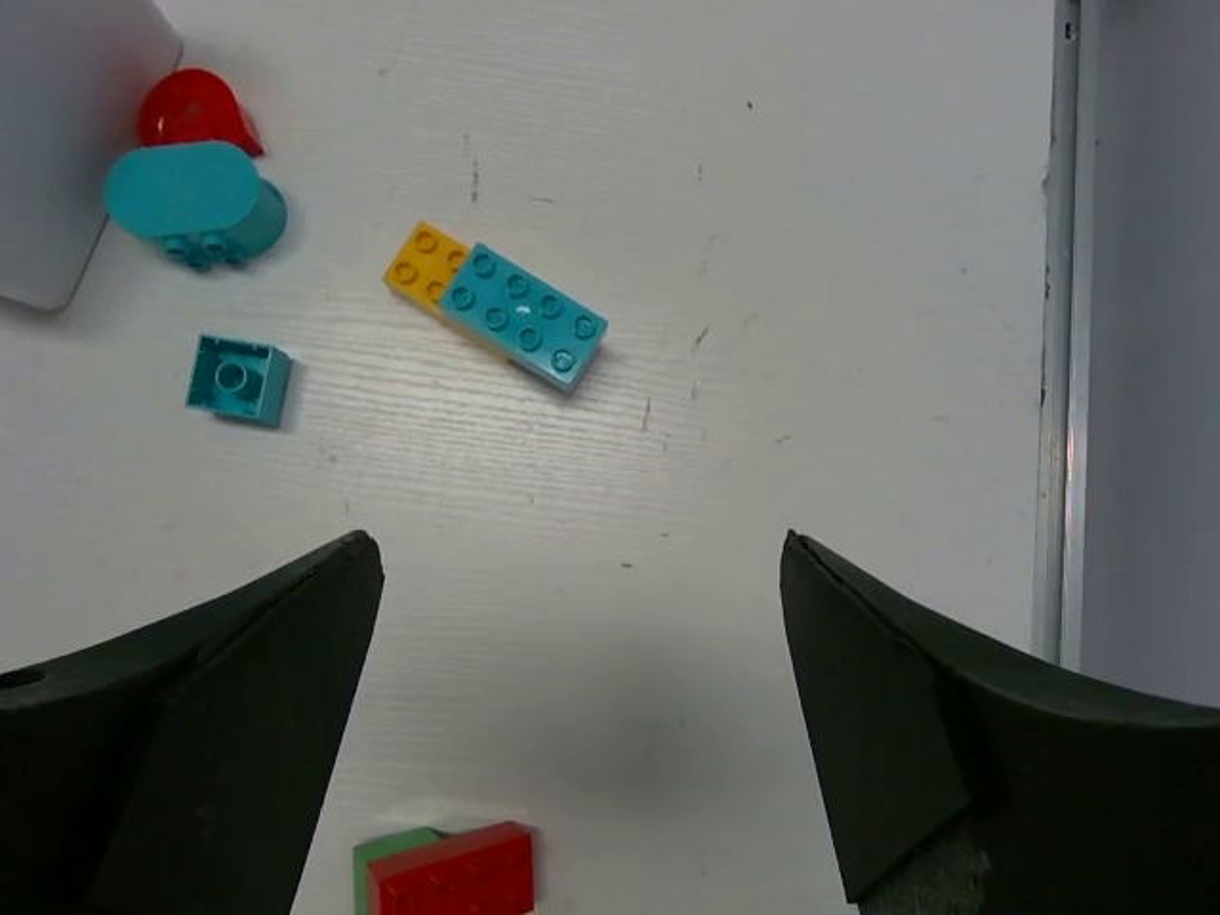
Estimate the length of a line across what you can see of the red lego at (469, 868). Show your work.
Real size ~ 6.4 cm
Opposite edges: (368, 868), (532, 868)
Size in the image = 532 - 368 = 164 px
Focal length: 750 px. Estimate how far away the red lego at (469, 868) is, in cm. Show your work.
Distance from the camera = focal length * real size / size in the image = 750 * 6.4 / 164 = 29.3 cm
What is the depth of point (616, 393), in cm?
34.3
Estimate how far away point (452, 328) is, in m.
0.340
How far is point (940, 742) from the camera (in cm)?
8.0
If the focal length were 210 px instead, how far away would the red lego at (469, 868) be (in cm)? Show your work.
Distance from the camera = focal length * real size / size in the image = 210 * 6.4 / 164 = 8.2 cm
